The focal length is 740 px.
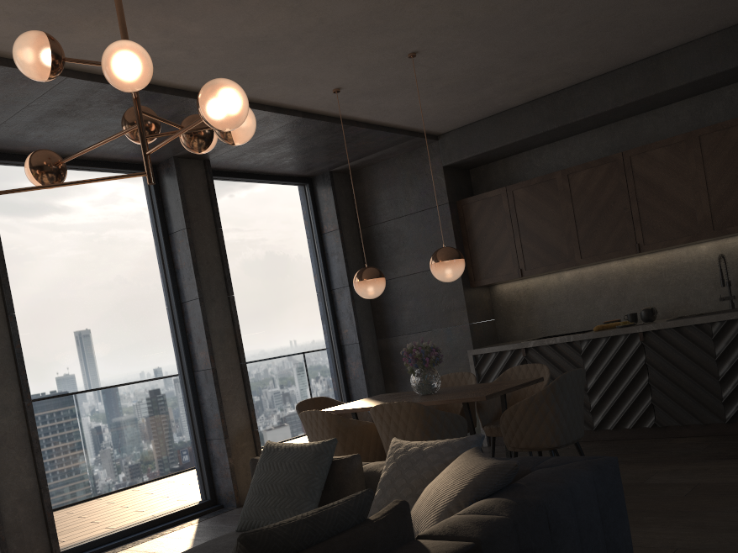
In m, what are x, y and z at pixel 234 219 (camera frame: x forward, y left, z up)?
(7.16, 1.27, 0.53)

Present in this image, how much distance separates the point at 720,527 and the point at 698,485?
2.87 feet

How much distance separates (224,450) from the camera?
6.21m

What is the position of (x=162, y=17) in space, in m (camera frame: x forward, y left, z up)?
(4.07, 1.07, 1.33)

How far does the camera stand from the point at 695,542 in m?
3.39

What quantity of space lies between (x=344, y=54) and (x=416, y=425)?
95.7 inches

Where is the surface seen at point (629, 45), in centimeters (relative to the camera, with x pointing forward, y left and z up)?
(574, -195, 171)

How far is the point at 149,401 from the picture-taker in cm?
608

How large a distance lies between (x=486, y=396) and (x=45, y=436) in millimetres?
3247

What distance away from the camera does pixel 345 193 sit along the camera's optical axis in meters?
8.05

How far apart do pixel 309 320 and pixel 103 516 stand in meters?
2.88

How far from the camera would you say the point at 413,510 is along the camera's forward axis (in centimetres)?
292

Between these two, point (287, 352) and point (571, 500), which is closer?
point (571, 500)

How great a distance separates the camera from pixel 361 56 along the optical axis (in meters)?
5.06

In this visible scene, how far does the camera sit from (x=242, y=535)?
188cm

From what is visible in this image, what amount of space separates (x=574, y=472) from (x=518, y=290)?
4744mm

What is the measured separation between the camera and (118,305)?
6.06m

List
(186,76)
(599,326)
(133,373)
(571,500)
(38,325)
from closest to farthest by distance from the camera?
(571,500)
(186,76)
(38,325)
(133,373)
(599,326)

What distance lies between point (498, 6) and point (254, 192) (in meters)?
3.46

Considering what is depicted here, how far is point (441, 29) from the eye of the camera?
15.9 feet

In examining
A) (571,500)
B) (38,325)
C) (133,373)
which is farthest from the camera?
(133,373)

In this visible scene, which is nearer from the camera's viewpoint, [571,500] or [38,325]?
[571,500]

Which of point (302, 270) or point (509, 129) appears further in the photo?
point (302, 270)
